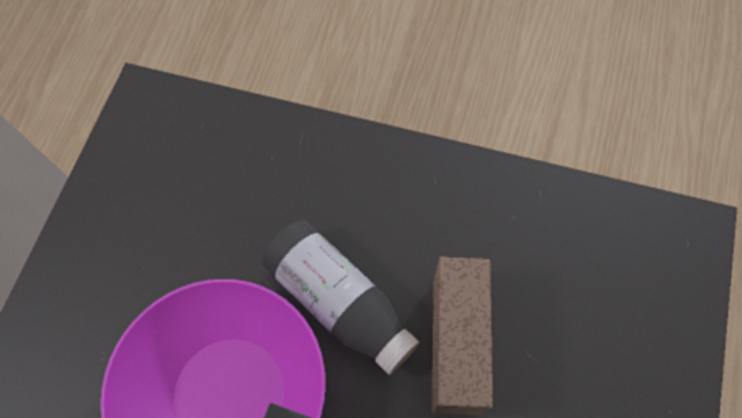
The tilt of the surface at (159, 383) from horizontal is 47°.
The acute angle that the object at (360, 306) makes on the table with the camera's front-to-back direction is 42°.
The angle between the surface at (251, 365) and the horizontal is 0°.
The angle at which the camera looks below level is 67°.
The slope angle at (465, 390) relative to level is 0°.
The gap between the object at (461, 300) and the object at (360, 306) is 0.011 meters.
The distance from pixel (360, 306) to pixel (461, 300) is 0.068 meters.
